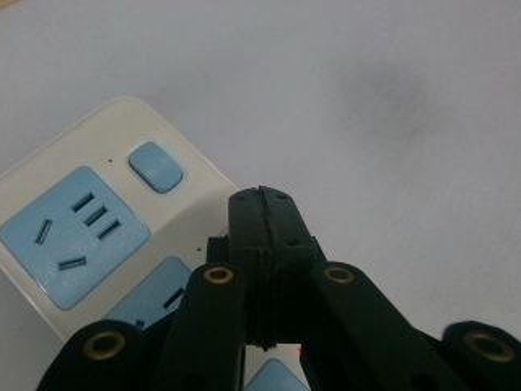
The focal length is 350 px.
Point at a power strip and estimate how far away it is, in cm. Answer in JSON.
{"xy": [93, 222], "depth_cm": 11.0}
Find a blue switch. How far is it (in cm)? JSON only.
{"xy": [157, 166], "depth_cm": 11.8}
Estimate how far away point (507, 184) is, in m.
0.170
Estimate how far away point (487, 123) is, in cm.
18.2
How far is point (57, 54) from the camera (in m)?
0.167
